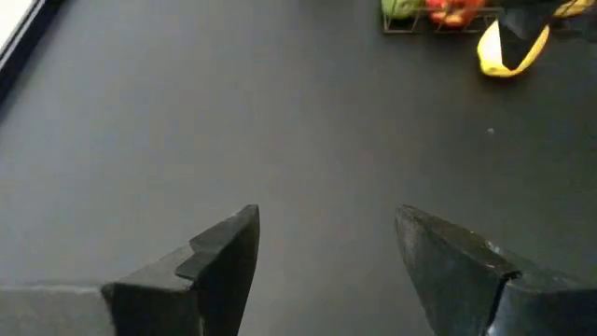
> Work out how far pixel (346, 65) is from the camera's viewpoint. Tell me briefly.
Roughly 337 mm.
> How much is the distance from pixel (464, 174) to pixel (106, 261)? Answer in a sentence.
The distance is about 334 mm.
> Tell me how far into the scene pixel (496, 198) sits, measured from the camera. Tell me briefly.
264 mm.
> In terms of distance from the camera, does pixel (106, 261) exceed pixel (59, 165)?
no
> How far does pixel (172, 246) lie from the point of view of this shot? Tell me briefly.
271 mm or so.
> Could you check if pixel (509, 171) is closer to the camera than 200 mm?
no
